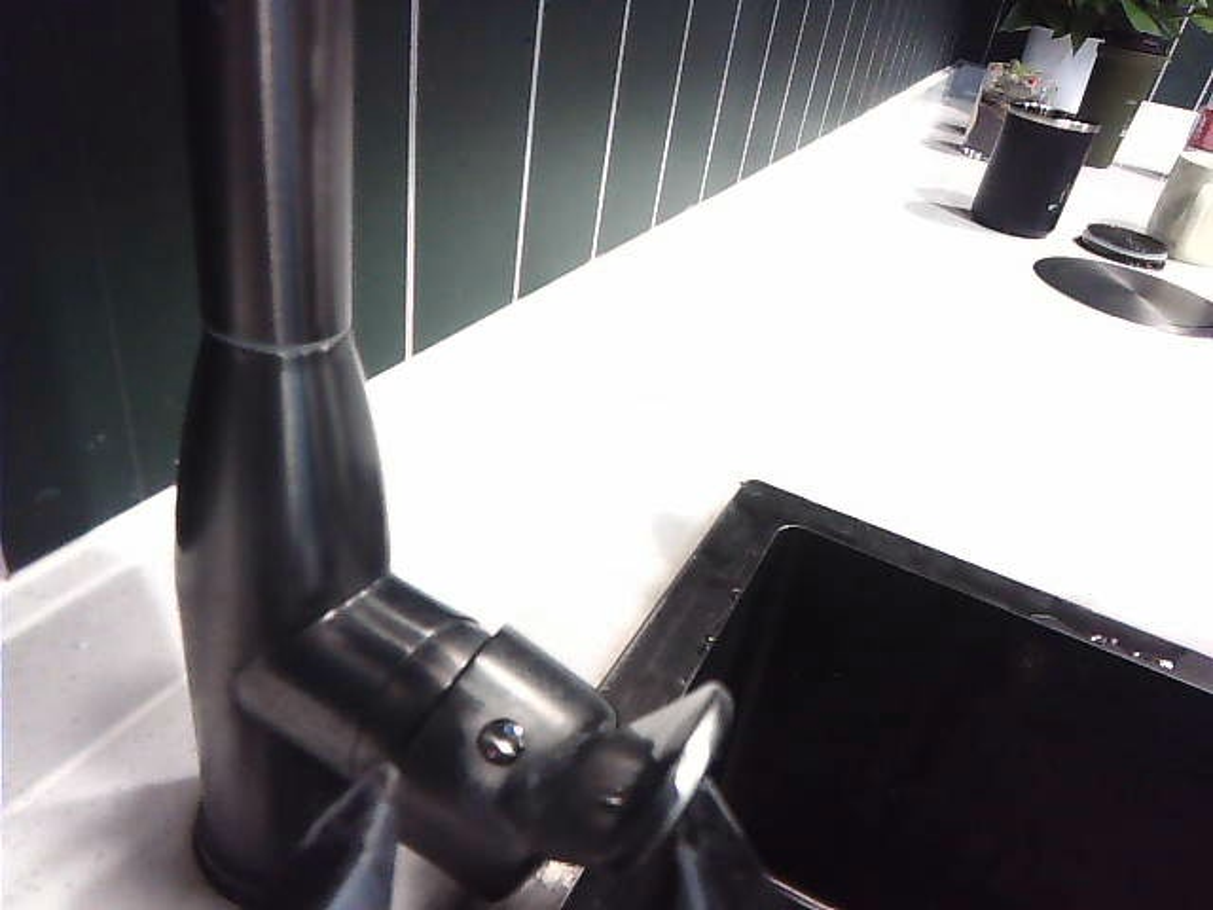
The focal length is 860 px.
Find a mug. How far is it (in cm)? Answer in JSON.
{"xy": [1181, 222], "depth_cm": 86.3}
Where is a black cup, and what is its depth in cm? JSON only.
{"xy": [1043, 146], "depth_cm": 80.0}
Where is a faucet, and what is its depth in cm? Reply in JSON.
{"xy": [334, 677], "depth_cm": 16.0}
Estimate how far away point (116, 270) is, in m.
0.201
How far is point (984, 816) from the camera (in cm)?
38.5
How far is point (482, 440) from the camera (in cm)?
38.5
